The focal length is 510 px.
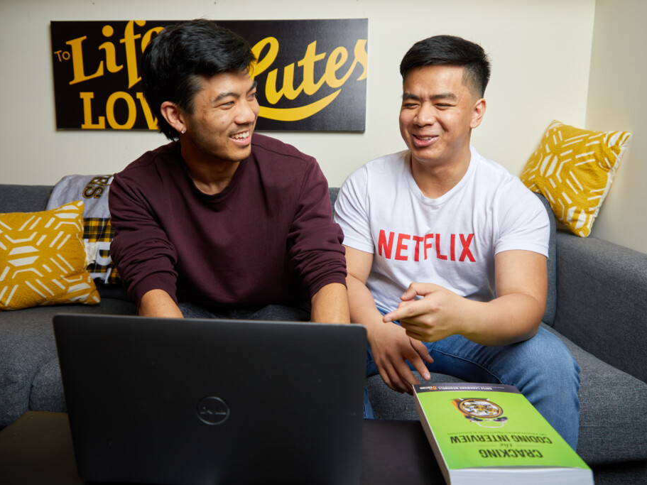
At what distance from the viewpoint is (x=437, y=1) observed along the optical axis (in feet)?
6.65

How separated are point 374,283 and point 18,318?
1125mm

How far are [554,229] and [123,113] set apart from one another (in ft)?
5.90

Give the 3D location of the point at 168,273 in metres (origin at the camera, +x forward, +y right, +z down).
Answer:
(1.23, -0.38, 0.07)

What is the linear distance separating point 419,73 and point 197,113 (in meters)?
0.58

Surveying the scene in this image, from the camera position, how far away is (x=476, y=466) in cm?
60

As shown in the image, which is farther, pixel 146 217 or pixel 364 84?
pixel 364 84

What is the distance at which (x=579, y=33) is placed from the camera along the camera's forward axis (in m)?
1.99

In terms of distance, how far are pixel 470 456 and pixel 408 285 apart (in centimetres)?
77

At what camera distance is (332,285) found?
1.17 m

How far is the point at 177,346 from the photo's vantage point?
1.90 feet

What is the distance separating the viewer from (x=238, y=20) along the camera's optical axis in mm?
2079

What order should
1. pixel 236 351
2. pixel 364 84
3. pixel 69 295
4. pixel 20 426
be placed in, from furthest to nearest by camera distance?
pixel 364 84 → pixel 69 295 → pixel 20 426 → pixel 236 351

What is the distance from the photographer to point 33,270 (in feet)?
5.52

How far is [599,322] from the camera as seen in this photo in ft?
4.77

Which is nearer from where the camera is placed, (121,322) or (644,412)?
(121,322)

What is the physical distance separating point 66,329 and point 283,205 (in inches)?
30.5

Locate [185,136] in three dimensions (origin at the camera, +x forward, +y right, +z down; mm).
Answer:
(1307, -354, -272)

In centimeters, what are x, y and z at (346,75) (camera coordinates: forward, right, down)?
(207, 10, -68)

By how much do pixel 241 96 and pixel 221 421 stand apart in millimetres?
851

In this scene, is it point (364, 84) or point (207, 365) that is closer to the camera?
point (207, 365)

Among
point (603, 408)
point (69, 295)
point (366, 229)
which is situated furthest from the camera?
point (69, 295)

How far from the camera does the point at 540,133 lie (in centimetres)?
207
